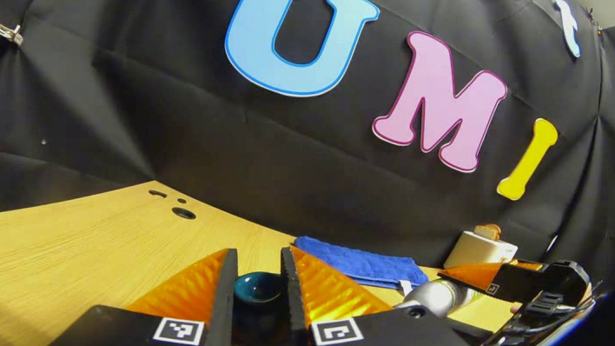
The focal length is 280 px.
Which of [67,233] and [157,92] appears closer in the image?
[67,233]

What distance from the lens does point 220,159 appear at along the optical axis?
67.1 centimetres

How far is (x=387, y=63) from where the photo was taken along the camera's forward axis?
0.633 m

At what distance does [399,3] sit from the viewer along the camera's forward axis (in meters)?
0.599

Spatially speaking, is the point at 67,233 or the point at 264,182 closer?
the point at 67,233

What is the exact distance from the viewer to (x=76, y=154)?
0.536 m

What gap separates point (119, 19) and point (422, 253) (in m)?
1.136

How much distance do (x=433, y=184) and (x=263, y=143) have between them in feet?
1.549

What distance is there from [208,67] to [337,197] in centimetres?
48.4

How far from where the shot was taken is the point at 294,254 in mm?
146

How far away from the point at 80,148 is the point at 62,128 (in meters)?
0.078

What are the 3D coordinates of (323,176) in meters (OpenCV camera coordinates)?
(0.040, 0.012, 0.691)

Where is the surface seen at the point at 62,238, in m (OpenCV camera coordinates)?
(-0.298, 0.116, 0.247)

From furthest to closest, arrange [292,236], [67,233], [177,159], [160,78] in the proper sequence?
[292,236] → [177,159] → [160,78] → [67,233]

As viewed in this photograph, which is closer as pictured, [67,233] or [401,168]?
[67,233]

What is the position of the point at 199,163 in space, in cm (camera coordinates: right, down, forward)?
(-27.1, -2.3, 67.4)

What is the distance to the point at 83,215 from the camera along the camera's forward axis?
335 millimetres

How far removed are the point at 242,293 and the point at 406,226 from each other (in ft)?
2.353

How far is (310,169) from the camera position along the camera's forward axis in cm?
68.5

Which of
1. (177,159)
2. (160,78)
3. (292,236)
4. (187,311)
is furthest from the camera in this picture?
(292,236)

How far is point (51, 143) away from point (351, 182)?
765mm

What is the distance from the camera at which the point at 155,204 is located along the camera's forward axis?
0.559 meters

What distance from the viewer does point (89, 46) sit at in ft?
1.520
